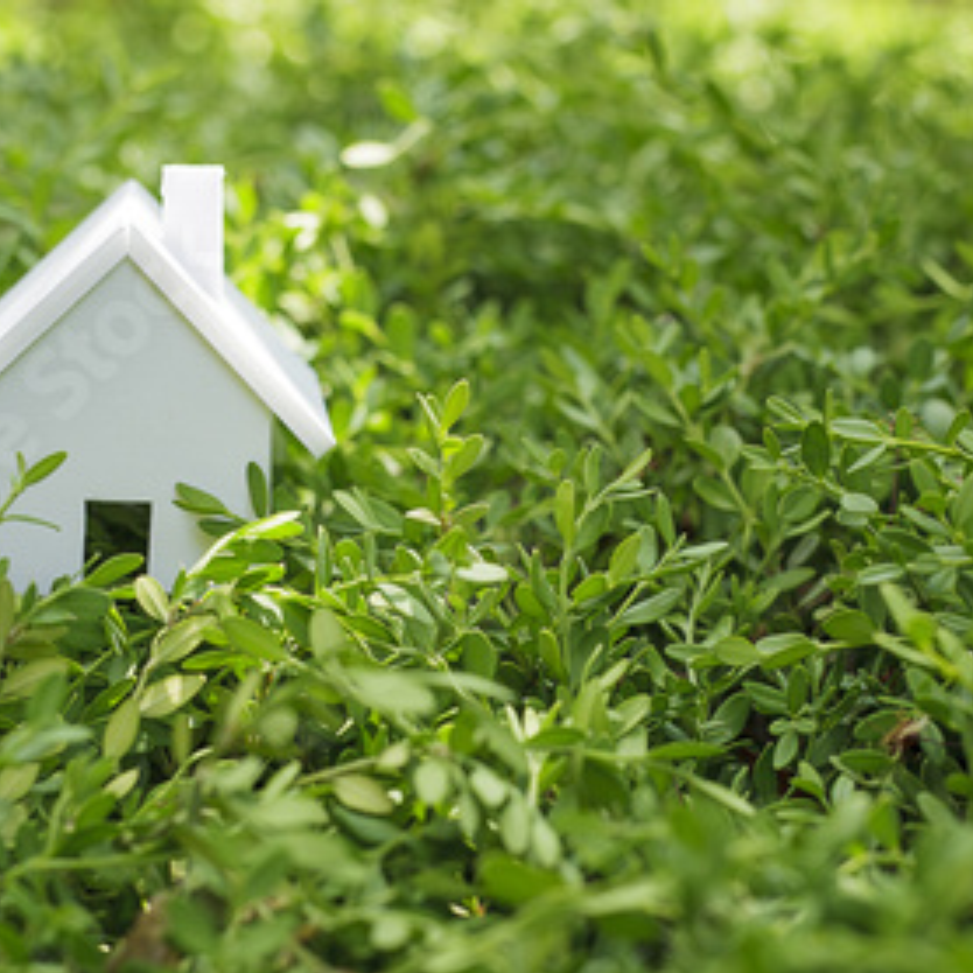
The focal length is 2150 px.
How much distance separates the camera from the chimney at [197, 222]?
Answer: Approximately 0.564 meters.
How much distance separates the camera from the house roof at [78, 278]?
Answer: Approximately 0.533 meters.
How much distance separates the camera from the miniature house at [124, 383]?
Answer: Approximately 0.546 meters.
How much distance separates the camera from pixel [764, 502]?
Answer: Approximately 0.555 meters.
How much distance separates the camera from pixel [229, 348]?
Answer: Approximately 0.541 meters.
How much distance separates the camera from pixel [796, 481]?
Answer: Approximately 0.551 meters.
